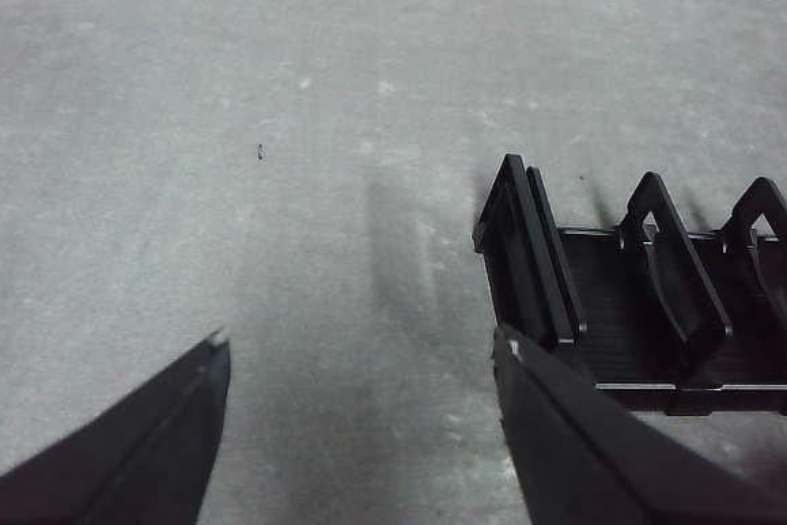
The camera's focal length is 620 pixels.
How far is the black rack near (653, 294) from my fingertips? Tell me briefly.
The separation between the fingertips and the black rack near (653, 294) measures 29.6 cm.
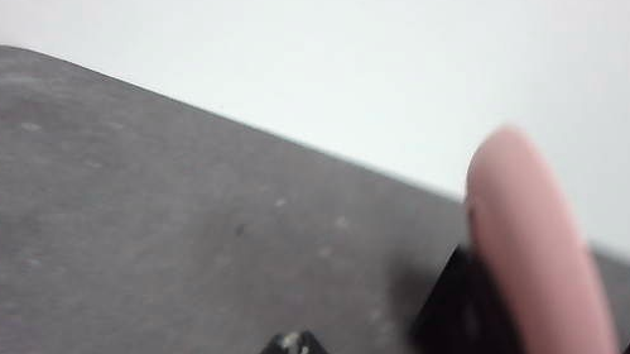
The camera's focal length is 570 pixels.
How far is the pink plate near (543, 301) from my fingertips? Tell me briefly.
The separation between the fingertips and the pink plate near (543, 301) measures 19.5 cm.
